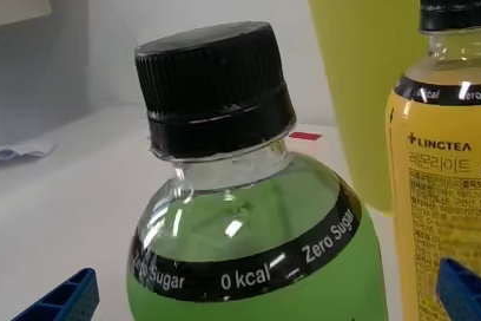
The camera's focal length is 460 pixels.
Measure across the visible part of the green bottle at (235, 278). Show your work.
True size ≈ 5.8 cm
Edge pixels: (128, 290), (381, 264)
Size in pixels = √((381 − 128)² + (290 − 264)²) = 254 px
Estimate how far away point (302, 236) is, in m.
0.093
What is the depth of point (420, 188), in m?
0.173
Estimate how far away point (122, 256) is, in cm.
41.4
